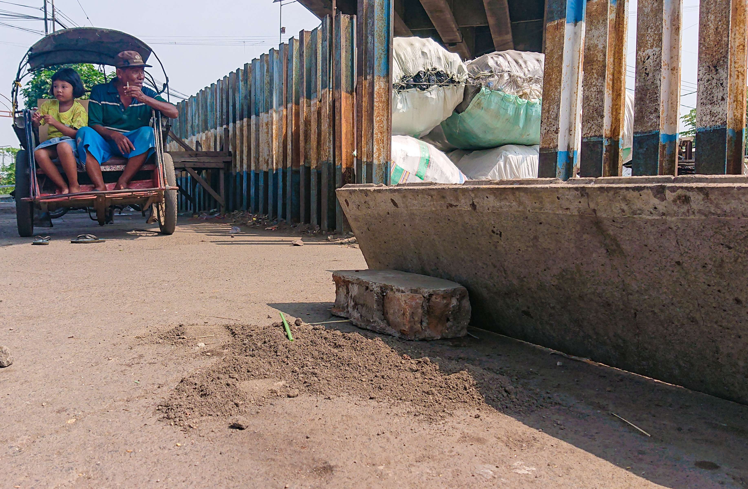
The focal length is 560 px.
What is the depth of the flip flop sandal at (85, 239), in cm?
620.7
